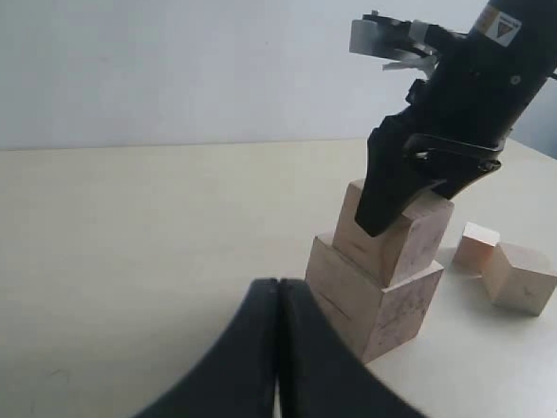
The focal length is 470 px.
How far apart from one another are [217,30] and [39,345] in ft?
1.600

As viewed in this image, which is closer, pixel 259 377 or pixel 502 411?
pixel 259 377

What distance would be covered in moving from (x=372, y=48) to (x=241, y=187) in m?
0.357

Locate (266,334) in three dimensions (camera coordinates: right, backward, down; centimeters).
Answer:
(-0.2, -8.9, 2.3)

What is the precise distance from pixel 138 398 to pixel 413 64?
11.94 inches

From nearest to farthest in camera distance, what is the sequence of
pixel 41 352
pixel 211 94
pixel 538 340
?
pixel 41 352
pixel 538 340
pixel 211 94

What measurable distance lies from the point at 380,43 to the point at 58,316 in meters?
0.325

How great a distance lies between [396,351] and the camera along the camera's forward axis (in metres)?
0.407

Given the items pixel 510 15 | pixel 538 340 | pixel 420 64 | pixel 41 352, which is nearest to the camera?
pixel 510 15

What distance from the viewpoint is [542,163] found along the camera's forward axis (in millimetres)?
942

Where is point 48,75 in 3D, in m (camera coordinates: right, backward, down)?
(-0.300, -0.609, -0.175)

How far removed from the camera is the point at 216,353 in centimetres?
8.1

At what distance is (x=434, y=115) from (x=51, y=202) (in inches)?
16.89

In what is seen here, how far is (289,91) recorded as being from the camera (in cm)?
78.2

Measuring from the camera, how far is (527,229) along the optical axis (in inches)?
26.06

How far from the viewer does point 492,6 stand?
0.270 metres

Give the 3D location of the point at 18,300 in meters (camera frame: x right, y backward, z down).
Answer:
(-0.216, -0.395, 0.076)

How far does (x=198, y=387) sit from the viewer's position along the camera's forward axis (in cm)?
7.1

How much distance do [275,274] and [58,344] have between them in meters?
0.205

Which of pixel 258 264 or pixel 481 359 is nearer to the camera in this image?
pixel 481 359

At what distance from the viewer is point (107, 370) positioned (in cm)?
34.9

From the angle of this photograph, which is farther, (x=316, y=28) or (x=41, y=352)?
(x=316, y=28)

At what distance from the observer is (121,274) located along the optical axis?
1.456ft
